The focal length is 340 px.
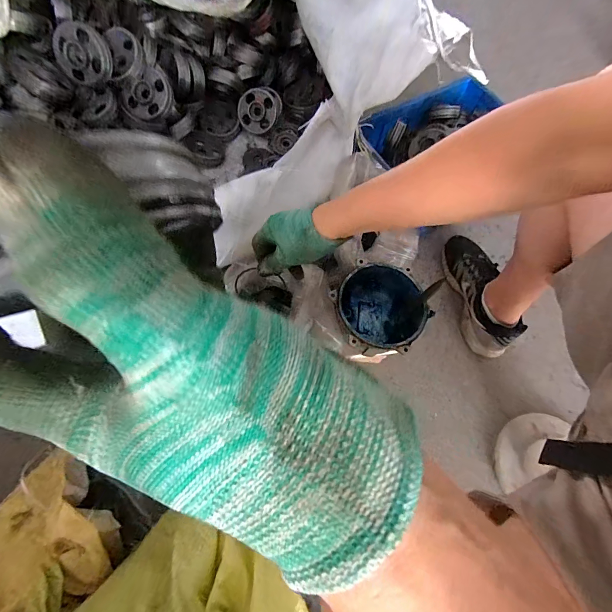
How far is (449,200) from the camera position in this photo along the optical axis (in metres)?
0.343

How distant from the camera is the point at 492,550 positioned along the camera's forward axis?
107 mm

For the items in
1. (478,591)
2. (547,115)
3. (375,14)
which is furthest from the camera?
(375,14)

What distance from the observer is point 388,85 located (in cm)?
60.1

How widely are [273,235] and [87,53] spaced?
1.573ft

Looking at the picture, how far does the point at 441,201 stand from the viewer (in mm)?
347

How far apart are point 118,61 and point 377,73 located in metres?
0.469

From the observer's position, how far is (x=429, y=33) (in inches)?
39.24

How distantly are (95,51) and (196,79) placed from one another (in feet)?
0.622

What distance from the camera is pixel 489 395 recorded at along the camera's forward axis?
720mm

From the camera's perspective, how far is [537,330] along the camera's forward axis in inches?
30.51

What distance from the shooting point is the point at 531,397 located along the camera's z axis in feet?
2.332

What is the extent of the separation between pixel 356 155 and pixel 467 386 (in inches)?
20.86

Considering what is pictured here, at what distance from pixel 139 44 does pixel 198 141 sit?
0.623 feet

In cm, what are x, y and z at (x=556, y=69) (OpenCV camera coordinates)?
(80.6, -76.2, 110.0)

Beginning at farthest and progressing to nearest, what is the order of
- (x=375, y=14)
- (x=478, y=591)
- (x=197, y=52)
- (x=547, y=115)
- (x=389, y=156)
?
(x=389, y=156), (x=197, y=52), (x=375, y=14), (x=547, y=115), (x=478, y=591)

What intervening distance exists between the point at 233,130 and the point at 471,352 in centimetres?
73.2

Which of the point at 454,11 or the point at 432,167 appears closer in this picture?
the point at 432,167

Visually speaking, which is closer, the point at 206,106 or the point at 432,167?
the point at 432,167

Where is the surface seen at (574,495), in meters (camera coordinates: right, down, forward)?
(0.249, 0.176, 0.318)

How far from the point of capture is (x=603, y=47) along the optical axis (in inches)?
45.60

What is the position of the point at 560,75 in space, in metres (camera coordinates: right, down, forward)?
(0.825, -0.747, 1.110)

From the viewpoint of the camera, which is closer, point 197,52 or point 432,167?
point 432,167
